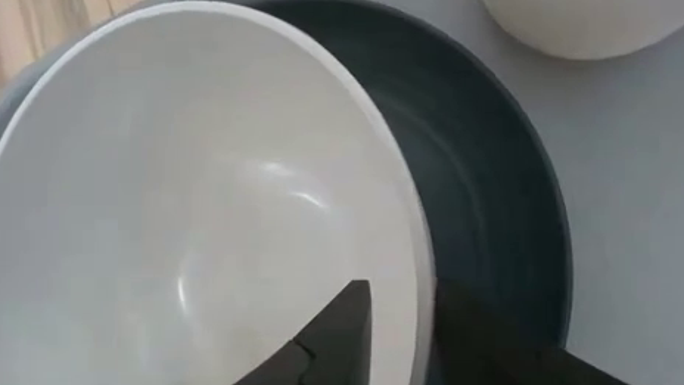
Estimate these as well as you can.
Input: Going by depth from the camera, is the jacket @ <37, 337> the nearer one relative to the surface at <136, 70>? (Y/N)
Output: Not visible
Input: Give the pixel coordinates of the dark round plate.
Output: <501, 213>
